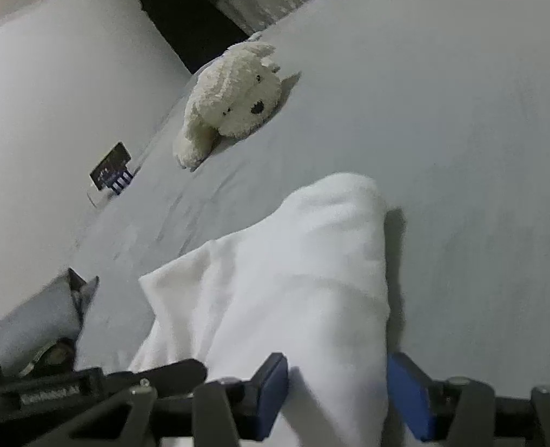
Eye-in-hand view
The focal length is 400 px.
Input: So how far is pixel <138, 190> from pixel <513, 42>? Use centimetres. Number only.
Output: 88.4
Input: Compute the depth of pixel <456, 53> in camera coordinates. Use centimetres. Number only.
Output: 33.7
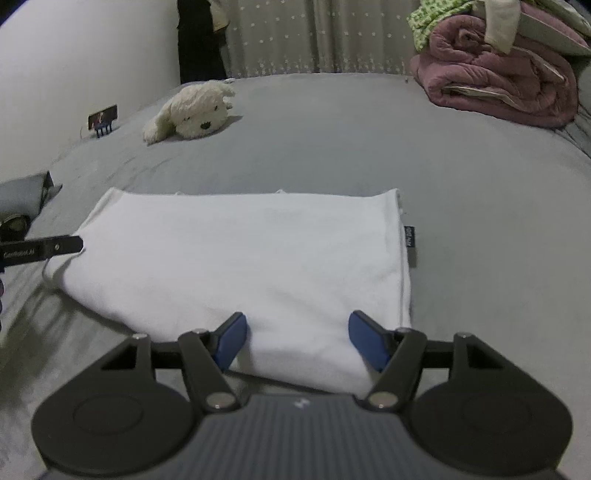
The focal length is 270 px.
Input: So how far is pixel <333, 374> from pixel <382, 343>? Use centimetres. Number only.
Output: 3.9
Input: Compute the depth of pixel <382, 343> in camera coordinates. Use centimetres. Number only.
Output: 9.7
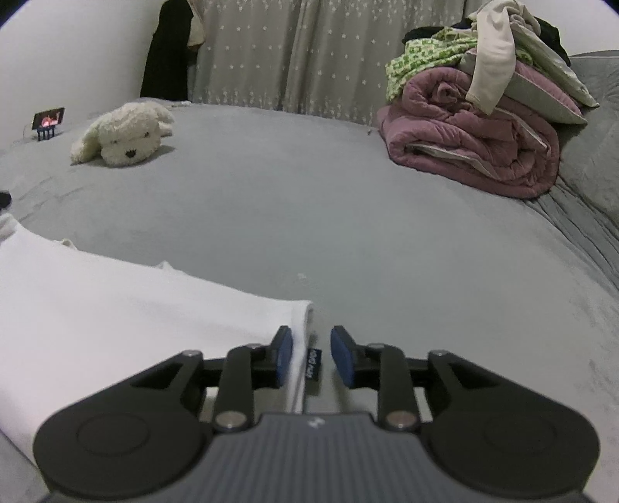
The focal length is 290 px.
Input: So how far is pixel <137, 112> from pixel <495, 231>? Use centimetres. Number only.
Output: 68.3
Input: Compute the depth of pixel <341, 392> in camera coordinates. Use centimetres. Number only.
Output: 16.1
